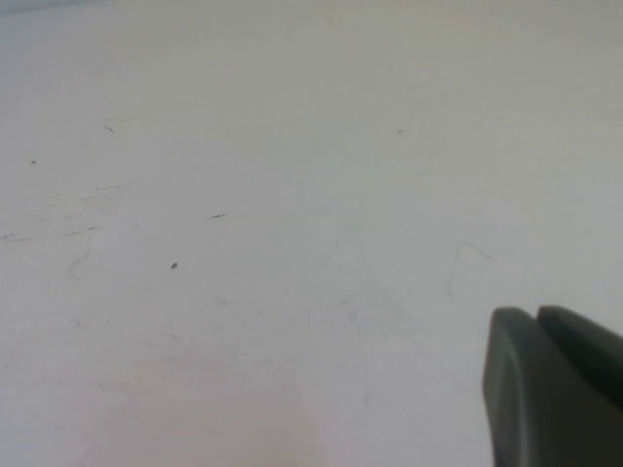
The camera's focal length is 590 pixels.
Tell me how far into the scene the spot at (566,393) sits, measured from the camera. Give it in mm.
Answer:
In camera coordinates, the spot at (566,393) has a depth of 82 mm.
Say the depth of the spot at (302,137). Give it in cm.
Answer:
The spot at (302,137) lies at roughly 43.8 cm from the camera.
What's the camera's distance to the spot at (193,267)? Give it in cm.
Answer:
The spot at (193,267) sits 35.2 cm from the camera.
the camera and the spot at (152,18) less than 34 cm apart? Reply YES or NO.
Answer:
NO
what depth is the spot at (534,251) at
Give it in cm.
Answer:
The depth of the spot at (534,251) is 32.8 cm.
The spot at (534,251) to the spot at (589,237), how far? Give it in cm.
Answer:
The distance separating the spot at (534,251) and the spot at (589,237) is roughly 3.2 cm.
